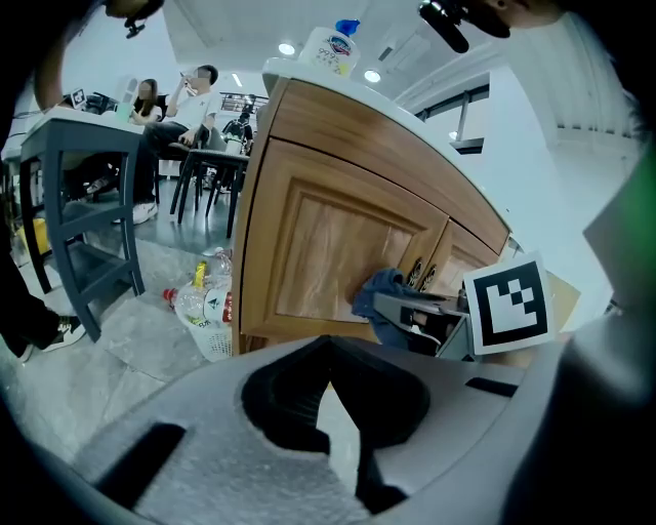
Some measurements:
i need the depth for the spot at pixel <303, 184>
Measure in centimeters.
15.8 centimeters.

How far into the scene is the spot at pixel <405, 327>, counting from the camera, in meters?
0.149 meters.

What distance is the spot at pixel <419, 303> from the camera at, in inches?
5.6 inches.

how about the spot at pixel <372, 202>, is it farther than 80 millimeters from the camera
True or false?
True.

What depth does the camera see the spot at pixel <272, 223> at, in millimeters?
168 millimeters.

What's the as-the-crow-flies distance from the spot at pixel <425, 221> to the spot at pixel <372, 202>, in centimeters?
9.3 centimeters.

